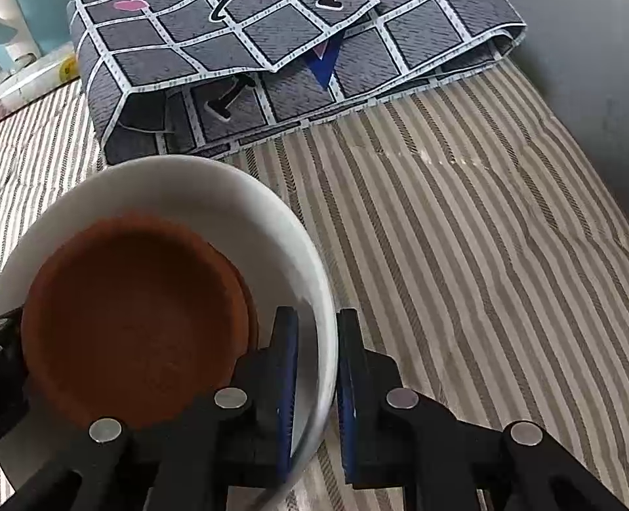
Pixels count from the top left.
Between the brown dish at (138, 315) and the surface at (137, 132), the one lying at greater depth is the surface at (137, 132).
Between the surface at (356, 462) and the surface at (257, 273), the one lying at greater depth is the surface at (257, 273).
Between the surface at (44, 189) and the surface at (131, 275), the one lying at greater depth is the surface at (44, 189).
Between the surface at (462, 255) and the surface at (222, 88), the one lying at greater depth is the surface at (222, 88).
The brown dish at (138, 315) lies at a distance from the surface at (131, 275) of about 14 mm.
